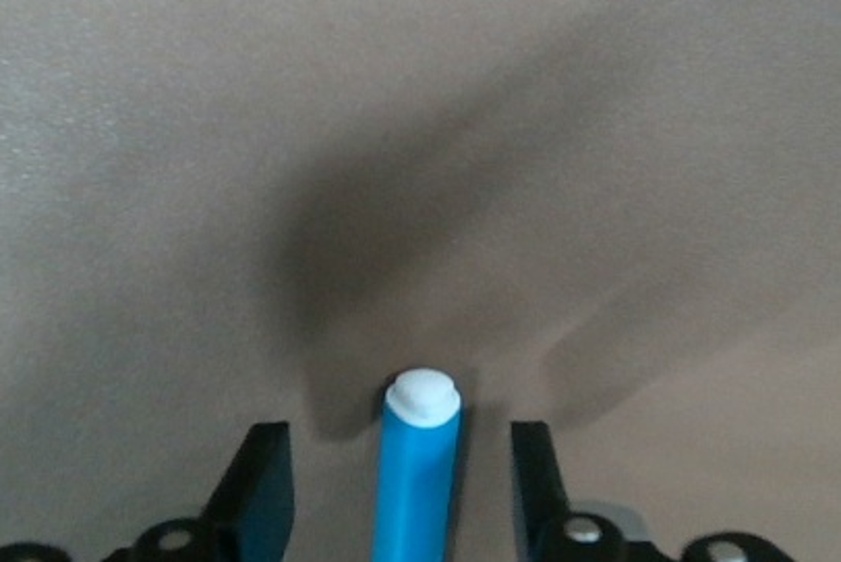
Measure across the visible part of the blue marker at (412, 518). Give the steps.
Real size ≈ 1.5 cm
Endpoints: (376, 515), (446, 522)
Size in pixels = sqrt((446 - 376)^2 + (522 - 515)^2) = 70 px
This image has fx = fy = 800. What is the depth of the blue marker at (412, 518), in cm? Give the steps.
Depth = focal length * real size / size in pixels = 800 * 1.5 / 70 = 17.1 cm
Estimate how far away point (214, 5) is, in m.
0.144
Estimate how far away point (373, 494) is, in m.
0.176
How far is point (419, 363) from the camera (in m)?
0.167
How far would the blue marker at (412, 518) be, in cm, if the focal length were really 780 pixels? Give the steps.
Depth = focal length * real size / size in pixels = 780 * 1.5 / 70 = 16.7 cm
